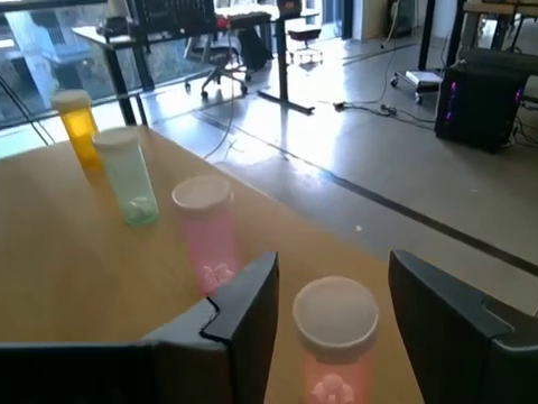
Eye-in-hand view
Prompt: Would the orange bottle located at (79,127) take up less of the picture if it were relocated to the reddish-pink bottle located at (334,336)'s position?
Response: no

Prompt: In a horizontally flipped copy of this photo, which side would the reddish-pink bottle located at (334,336) be on compared with the green bottle located at (128,174), right or left?
Response: left

Prompt: Counting pixel columns from the left edge, does the orange bottle located at (79,127) come before the middle column?
Response: yes

Prompt: If this photo were rotated 180 degrees, which side of the reddish-pink bottle located at (334,336) would the pink bottle located at (206,229) be on: right or left?
Response: right

Prompt: If the orange bottle located at (79,127) and the reddish-pink bottle located at (334,336) were slid sideways until both sat on one line of sight from the camera, which would be hidden behind the other, the orange bottle located at (79,127) or the reddish-pink bottle located at (334,336)?
Response: the orange bottle

Prompt: Which side of the green bottle located at (128,174) would you tap to send it toward the middle of the picture, left or right?
Response: left

